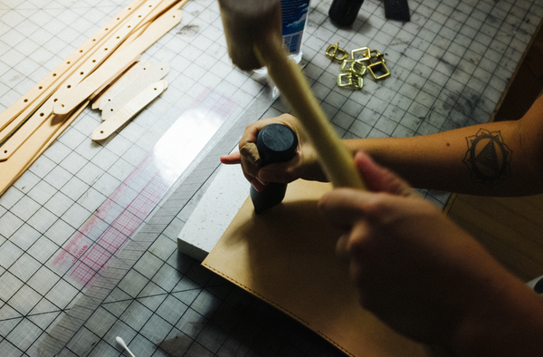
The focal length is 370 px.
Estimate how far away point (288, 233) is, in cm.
48.8
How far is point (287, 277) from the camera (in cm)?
46.4
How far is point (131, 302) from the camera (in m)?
0.506
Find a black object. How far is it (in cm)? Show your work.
Position in the image: (271, 153)
Edges: (262, 211), (281, 124)
Apparent size = √((281 − 262)² + (211 − 124)²) = 89 px
True size ≈ 9.5 cm
Depth = focal length × true size / apparent size = 370 × 9.5 / 89 = 39.5 cm
